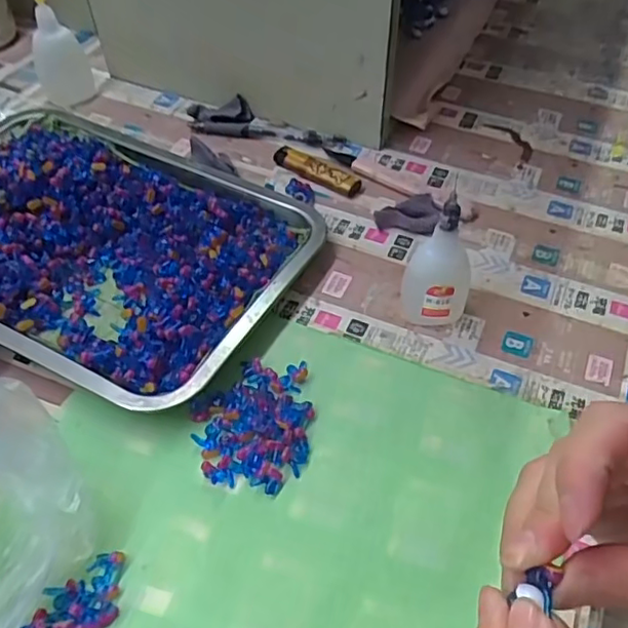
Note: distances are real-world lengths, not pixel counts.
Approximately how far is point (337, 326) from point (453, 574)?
0.601 ft

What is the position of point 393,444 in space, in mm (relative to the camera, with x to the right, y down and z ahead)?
(48, 79, 366)

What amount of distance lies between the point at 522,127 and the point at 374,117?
15.2 cm

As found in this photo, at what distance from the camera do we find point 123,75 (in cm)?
66.0

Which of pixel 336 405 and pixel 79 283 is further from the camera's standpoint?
pixel 79 283

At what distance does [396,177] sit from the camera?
536mm

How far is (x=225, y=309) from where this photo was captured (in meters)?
0.42

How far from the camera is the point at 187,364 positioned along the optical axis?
1.297 feet

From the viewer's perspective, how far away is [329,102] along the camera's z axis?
577 mm

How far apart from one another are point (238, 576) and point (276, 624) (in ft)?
0.10

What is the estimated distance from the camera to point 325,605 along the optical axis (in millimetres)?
305

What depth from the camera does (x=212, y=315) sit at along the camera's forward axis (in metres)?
0.42

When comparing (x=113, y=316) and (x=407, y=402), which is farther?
(x=113, y=316)

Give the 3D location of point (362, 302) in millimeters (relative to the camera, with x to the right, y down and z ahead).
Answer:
(35, -8, 446)

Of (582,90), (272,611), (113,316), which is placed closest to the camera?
(272,611)

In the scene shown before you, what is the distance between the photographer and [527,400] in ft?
1.27

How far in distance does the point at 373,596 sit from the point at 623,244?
0.34 metres

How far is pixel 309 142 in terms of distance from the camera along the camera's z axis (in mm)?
570

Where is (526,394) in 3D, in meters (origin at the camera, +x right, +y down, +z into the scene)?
(0.138, 0.052, 0.390)

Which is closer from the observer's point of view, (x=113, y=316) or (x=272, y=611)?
(x=272, y=611)

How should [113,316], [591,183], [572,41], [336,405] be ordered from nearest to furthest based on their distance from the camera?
[336,405] → [113,316] → [591,183] → [572,41]

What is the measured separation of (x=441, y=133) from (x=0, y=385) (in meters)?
0.44

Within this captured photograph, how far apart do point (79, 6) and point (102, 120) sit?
0.658 ft
